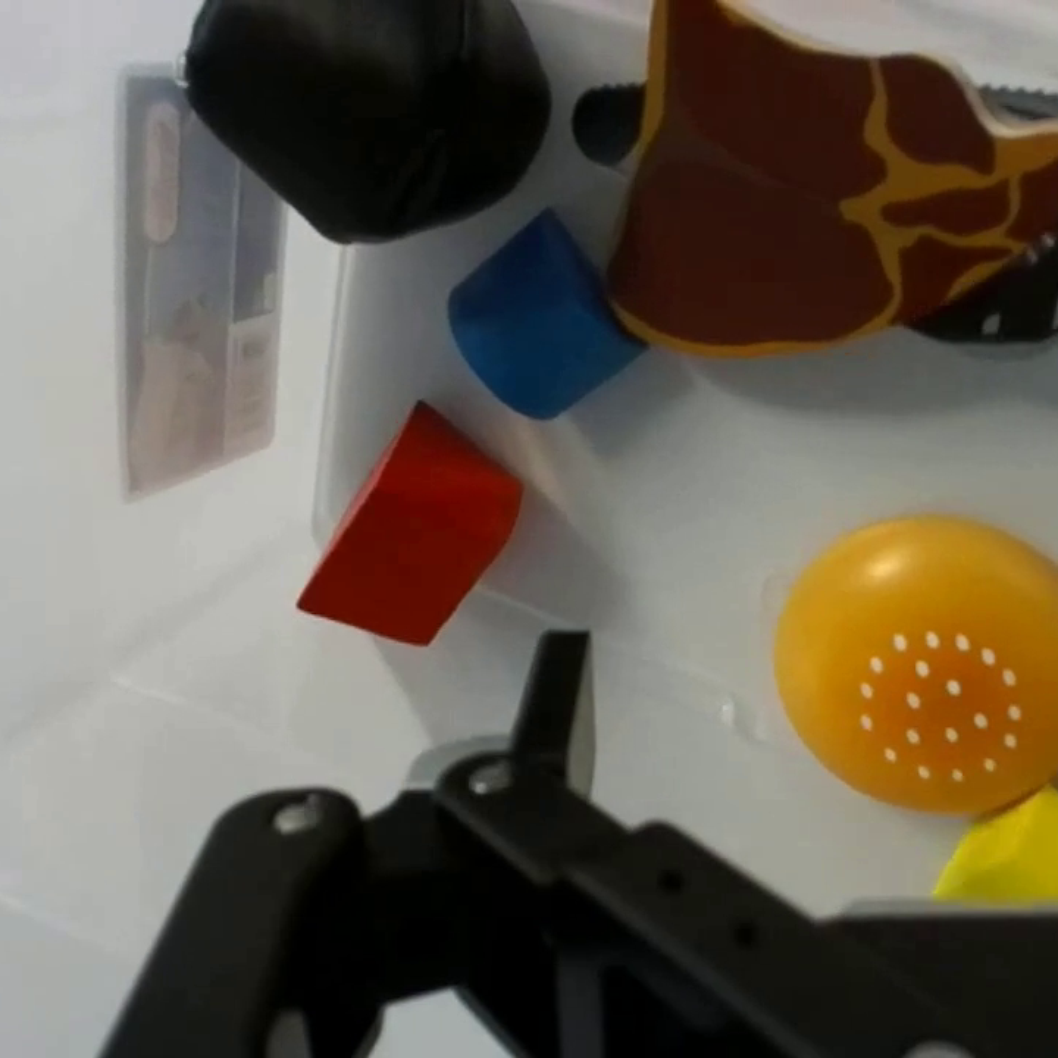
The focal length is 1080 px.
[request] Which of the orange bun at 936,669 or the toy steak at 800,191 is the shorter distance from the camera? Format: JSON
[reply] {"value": "toy steak"}
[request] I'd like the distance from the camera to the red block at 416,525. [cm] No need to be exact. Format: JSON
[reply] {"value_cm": 23}
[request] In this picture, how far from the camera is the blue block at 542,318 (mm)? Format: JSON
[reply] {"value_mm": 219}
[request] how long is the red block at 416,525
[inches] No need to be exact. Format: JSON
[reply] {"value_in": 2}
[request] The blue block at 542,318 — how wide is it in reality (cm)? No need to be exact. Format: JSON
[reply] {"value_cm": 3}
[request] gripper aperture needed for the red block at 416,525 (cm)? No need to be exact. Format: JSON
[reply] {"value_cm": 3}
